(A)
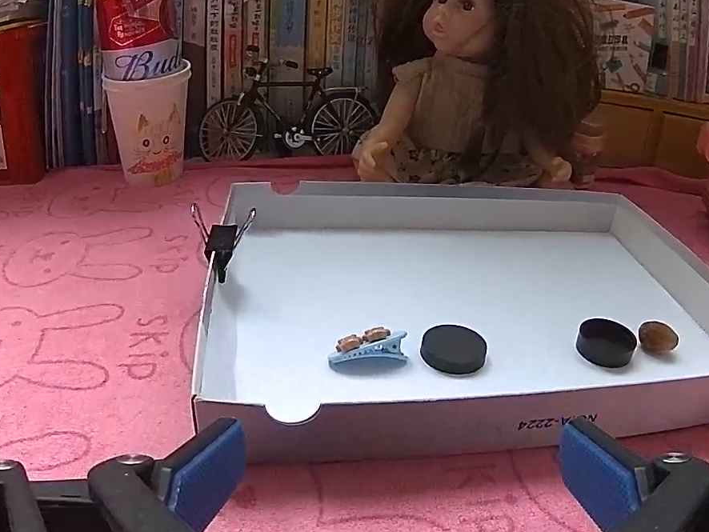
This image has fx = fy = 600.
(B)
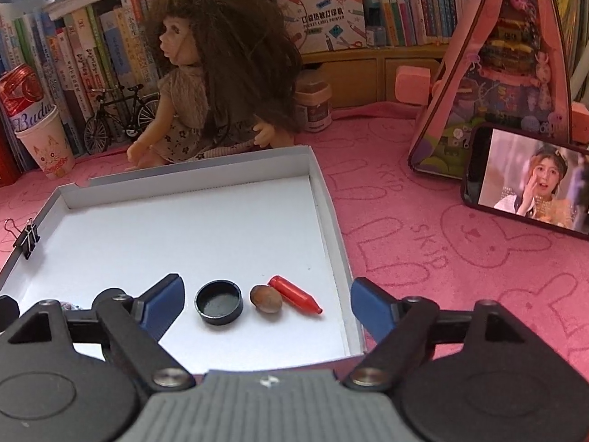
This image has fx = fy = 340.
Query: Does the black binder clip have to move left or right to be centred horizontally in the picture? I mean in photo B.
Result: right
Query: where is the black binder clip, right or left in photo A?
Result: left
